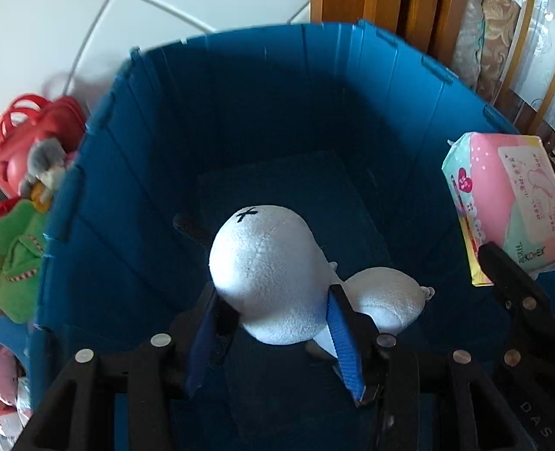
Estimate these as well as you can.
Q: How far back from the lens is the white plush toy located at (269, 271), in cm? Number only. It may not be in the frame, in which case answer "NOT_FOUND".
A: 10.4
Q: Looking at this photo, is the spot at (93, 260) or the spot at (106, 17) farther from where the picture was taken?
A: spot at (106, 17)
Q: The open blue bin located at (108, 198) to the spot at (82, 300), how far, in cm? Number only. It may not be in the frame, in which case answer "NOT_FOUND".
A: 9.0
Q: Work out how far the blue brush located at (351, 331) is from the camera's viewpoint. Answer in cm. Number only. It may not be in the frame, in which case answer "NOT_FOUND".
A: NOT_FOUND
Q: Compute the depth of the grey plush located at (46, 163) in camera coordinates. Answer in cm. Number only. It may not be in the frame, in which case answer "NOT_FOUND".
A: 33.4
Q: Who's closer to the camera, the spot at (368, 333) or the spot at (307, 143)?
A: spot at (368, 333)
